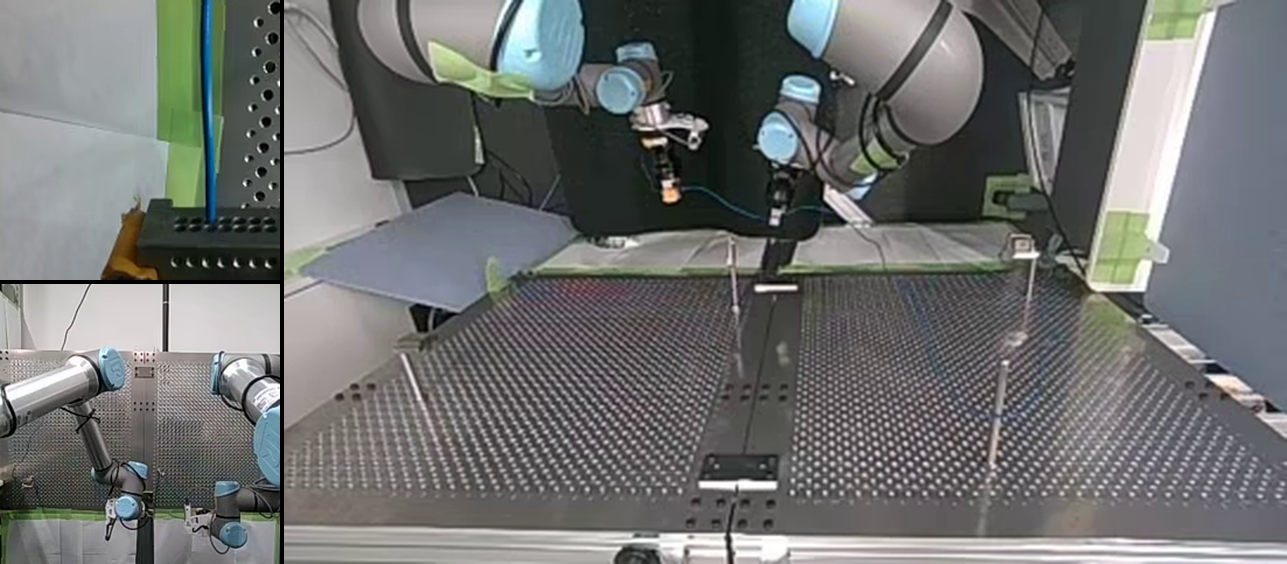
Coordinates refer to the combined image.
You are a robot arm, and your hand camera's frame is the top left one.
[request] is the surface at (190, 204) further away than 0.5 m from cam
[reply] No
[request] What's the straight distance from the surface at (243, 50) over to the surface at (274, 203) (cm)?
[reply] 11.9 cm
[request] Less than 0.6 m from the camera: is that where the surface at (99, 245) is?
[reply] Yes
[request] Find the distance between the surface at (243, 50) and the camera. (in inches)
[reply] 13.5 in
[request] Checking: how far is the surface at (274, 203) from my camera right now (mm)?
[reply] 366 mm
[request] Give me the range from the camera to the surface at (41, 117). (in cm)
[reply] 42.5 cm
